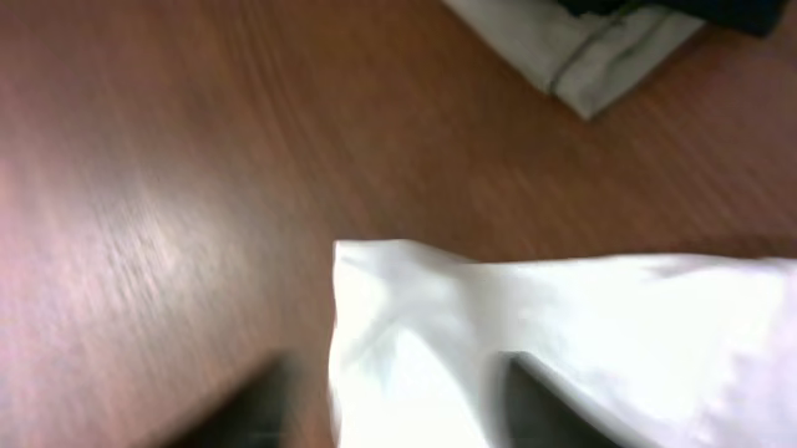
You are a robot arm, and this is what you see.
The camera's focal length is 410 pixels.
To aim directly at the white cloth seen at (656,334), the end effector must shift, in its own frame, down.
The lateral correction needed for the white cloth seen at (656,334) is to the right.
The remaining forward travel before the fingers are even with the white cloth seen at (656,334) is 8cm.
